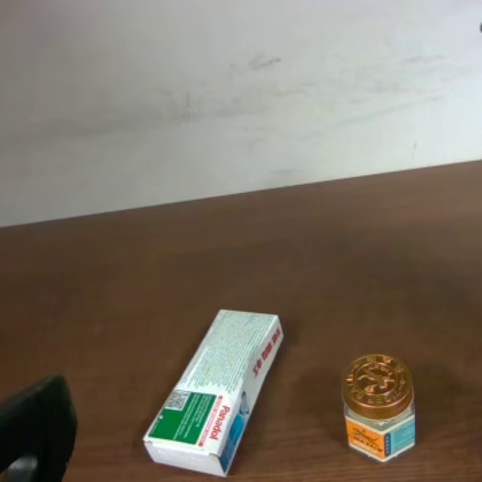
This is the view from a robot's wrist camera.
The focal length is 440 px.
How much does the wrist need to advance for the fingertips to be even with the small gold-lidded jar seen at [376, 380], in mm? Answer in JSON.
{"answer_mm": 112}
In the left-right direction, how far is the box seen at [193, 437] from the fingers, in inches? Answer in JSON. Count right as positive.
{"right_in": -2.2}
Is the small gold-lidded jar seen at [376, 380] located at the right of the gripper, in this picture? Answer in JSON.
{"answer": true}
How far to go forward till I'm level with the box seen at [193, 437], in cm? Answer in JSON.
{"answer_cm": 10.5}
